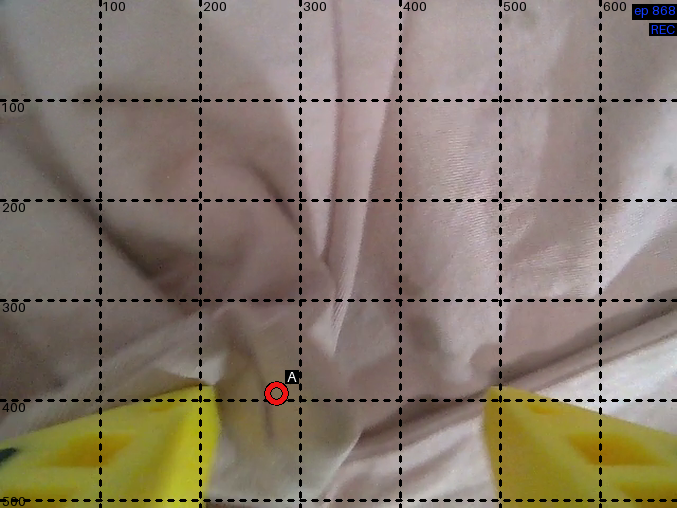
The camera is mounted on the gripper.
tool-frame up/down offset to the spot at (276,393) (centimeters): up: 0.9
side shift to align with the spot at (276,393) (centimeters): left: 1.5
